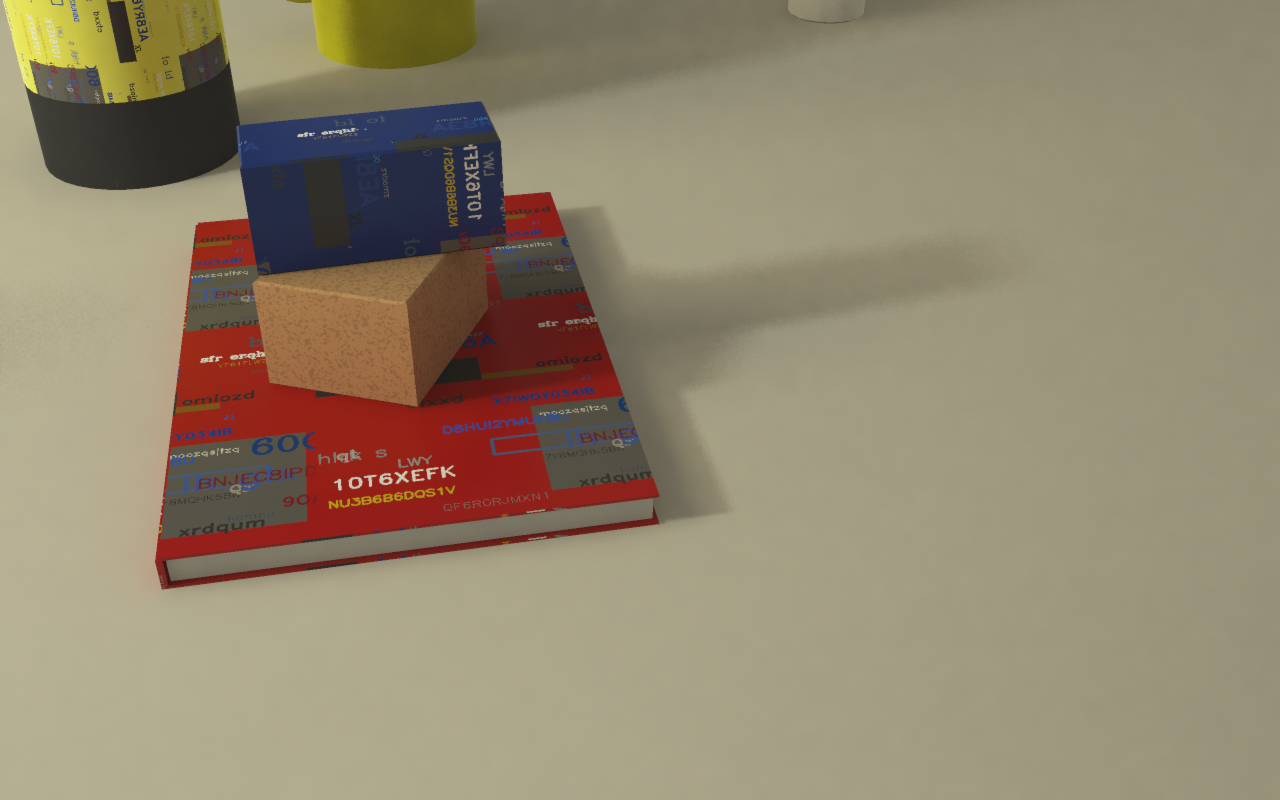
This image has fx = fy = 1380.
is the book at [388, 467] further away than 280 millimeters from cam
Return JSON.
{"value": true}

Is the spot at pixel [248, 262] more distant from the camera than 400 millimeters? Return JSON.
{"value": true}

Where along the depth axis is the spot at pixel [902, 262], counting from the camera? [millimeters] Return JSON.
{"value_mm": 554}

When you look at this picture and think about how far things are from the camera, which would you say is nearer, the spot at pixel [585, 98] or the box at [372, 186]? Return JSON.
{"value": "box at [372, 186]"}

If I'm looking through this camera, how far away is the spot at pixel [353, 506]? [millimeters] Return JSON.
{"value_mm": 405}

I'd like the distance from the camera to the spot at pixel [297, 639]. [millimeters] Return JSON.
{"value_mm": 376}

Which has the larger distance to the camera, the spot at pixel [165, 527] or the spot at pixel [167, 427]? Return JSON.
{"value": "spot at pixel [167, 427]"}

